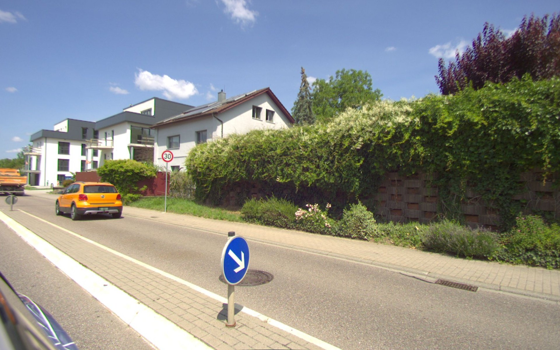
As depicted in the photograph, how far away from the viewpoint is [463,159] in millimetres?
6783

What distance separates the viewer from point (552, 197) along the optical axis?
6.11m

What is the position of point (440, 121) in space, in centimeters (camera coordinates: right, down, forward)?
(396, -123, 700)

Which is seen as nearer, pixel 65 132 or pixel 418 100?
pixel 418 100

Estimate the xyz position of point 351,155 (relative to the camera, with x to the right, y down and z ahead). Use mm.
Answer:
(2180, -520, 8380)

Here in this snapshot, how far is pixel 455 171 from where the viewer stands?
7152mm

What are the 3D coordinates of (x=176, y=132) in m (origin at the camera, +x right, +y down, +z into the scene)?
(-10.05, -4.04, 29.37)

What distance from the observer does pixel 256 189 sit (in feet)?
39.2

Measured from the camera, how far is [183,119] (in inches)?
1091

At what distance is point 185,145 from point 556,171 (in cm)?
2662

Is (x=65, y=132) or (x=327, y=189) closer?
(x=327, y=189)

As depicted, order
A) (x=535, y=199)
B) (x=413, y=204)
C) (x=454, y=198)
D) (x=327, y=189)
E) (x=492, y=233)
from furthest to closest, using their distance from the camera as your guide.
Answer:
(x=327, y=189) > (x=413, y=204) > (x=454, y=198) > (x=535, y=199) > (x=492, y=233)

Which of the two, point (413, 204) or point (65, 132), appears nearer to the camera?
point (413, 204)

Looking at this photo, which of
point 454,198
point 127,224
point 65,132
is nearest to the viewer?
point 454,198

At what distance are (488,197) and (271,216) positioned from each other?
5922 mm

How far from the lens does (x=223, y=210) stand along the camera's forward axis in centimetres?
1227

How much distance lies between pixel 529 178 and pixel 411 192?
8.17ft

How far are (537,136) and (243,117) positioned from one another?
23006mm

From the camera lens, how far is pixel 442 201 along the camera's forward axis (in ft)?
24.6

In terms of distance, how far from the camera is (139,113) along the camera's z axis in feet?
159

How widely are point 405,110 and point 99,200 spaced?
1055cm

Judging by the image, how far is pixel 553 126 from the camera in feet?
18.4

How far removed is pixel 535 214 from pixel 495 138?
1.81 meters
